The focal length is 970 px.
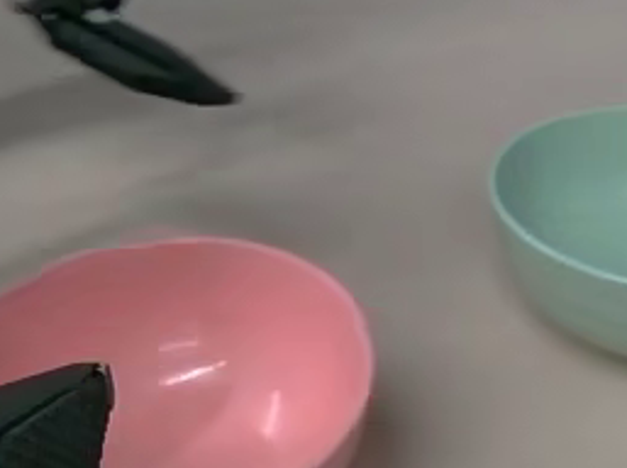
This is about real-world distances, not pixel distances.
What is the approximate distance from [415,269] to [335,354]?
0.096 m

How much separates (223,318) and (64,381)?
241 millimetres

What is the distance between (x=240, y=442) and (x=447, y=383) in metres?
0.075

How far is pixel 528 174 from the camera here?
1.221 feet

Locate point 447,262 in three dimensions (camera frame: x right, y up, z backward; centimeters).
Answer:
(5.5, -1.2, -39.3)

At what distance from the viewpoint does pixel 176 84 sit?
0.371 metres

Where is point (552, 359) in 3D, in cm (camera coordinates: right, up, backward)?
(8.6, -4.5, -34.1)

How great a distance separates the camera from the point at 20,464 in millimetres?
76

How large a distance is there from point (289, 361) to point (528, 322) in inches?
3.76

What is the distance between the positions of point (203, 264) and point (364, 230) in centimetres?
10.7

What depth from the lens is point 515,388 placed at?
330mm

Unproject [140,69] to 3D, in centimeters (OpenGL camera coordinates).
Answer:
(-6.5, 6.2, -37.0)

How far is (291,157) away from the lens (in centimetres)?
47.1

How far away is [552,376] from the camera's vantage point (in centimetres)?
33.4

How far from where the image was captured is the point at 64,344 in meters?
0.314

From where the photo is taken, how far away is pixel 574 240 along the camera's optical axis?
0.382 metres

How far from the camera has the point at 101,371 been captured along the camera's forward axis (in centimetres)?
10.0
